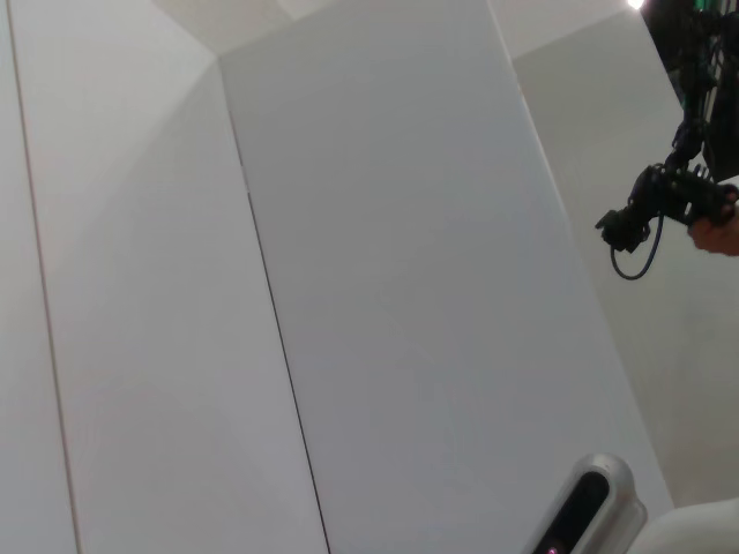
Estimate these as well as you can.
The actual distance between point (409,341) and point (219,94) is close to 44 cm.
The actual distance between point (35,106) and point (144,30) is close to 28 cm.
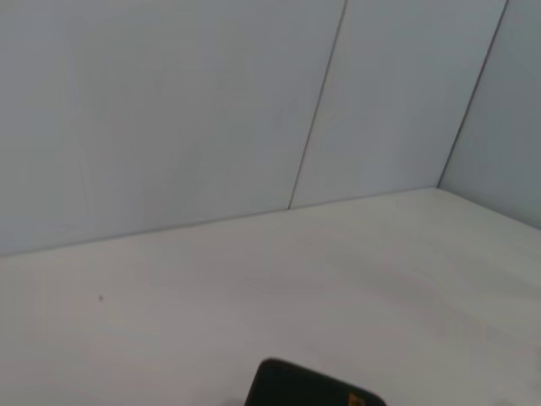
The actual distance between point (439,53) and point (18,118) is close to 51 cm.
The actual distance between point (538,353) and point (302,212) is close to 25 cm.
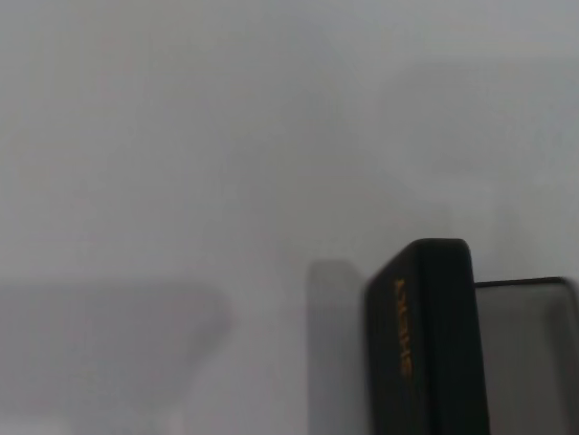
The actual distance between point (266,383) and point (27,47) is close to 19 cm.
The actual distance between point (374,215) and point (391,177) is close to 2 cm.
